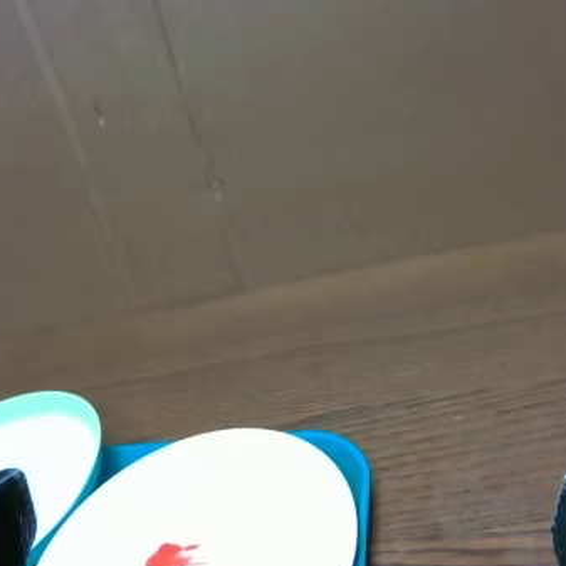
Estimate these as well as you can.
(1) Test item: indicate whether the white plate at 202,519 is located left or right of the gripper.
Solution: left
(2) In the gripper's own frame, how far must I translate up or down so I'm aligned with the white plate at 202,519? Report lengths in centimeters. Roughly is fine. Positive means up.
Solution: -19
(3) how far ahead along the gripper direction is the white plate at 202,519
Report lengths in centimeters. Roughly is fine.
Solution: 17
